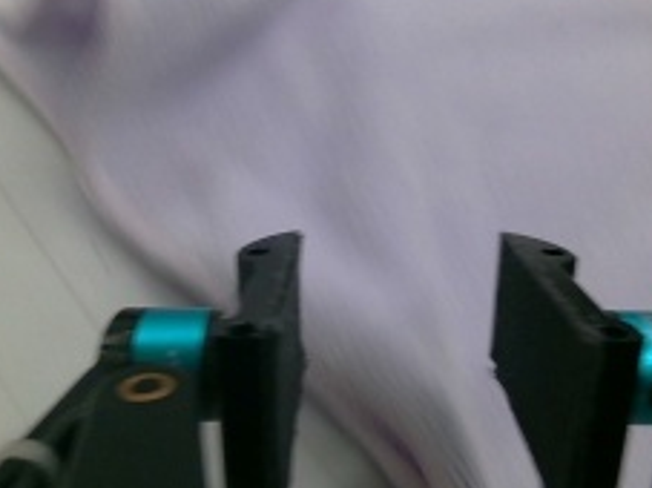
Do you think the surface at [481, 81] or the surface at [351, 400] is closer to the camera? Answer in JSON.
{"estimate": "surface at [351, 400]"}

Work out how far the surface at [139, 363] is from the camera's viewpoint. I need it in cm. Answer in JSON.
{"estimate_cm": 7.7}

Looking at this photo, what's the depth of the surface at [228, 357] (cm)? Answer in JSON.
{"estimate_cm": 7.5}

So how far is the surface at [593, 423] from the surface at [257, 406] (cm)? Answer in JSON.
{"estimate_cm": 3.9}

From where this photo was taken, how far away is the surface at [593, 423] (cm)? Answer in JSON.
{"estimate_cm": 7.1}

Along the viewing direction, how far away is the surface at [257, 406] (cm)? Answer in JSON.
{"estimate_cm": 7.4}

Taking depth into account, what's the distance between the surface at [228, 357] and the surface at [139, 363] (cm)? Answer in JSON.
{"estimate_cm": 1.2}

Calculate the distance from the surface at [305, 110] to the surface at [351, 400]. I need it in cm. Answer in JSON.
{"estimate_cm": 9.8}

